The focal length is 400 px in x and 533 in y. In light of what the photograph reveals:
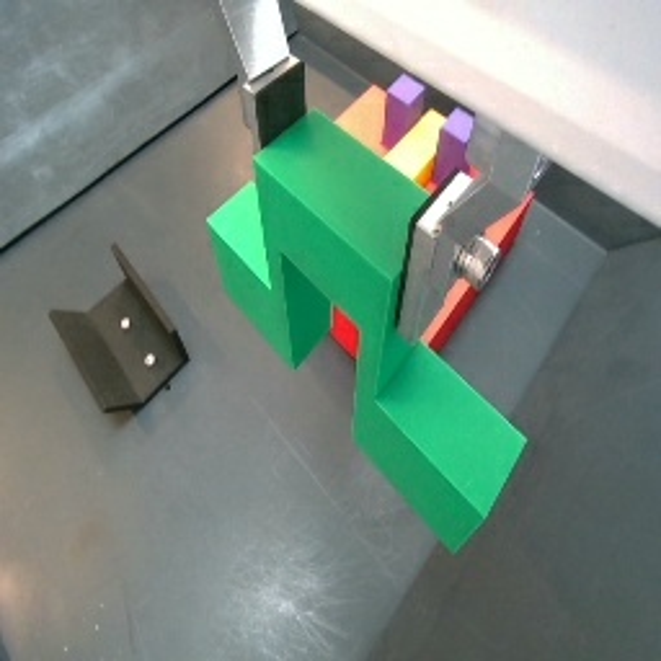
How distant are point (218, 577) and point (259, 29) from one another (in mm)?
324

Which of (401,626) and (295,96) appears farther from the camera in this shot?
(401,626)

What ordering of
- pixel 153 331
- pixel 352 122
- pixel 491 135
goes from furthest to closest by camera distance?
1. pixel 352 122
2. pixel 153 331
3. pixel 491 135

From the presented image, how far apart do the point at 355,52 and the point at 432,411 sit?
57.2 cm

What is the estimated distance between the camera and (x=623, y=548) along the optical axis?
249 mm

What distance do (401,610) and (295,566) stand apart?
3.62 inches

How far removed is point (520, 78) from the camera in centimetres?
6.3

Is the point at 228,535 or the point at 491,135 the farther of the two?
the point at 228,535

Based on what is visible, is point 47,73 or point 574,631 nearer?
point 574,631

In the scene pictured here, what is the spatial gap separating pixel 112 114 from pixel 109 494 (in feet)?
1.287

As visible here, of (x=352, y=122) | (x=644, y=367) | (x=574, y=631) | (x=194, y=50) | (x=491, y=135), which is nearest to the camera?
(x=491, y=135)

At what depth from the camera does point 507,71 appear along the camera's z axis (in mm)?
64

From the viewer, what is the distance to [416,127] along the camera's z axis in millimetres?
450

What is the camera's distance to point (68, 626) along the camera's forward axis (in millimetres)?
334

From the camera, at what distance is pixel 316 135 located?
0.487ft

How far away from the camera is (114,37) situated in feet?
1.803

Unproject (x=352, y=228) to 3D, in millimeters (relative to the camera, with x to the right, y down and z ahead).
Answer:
(9, -24, 127)

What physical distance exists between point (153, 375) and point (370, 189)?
13.86 inches

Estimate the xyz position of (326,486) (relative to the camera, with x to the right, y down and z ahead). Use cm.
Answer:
(0.3, 10.9, 37.5)

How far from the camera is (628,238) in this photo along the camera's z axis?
0.451m

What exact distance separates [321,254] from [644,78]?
0.323ft

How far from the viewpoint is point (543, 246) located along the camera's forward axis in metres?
0.482

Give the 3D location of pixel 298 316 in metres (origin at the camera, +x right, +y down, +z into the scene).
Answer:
(-0.012, -0.005, 0.201)
